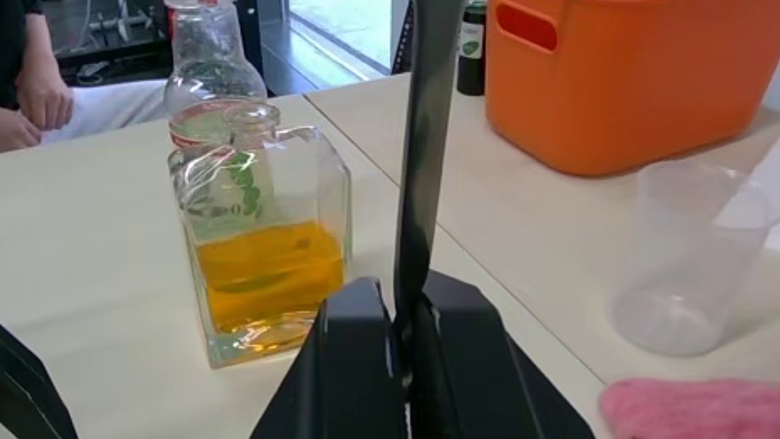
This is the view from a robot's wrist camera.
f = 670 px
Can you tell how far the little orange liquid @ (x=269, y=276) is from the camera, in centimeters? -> 36.3 cm
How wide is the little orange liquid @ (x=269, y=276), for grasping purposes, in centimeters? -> 7.6 cm
